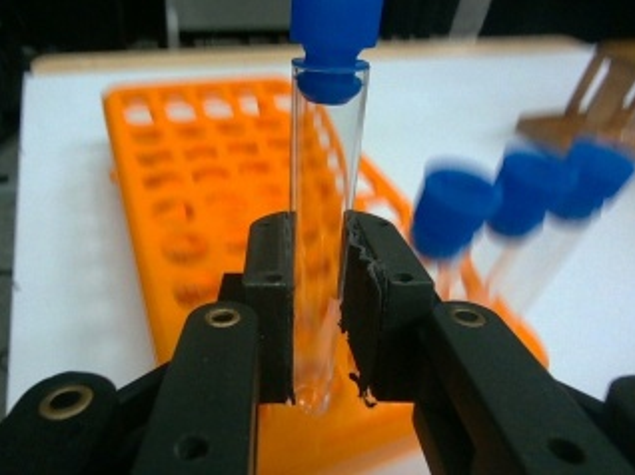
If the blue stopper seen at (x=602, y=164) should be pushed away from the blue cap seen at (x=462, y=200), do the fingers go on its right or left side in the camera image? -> left
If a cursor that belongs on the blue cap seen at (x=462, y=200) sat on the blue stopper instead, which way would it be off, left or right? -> right
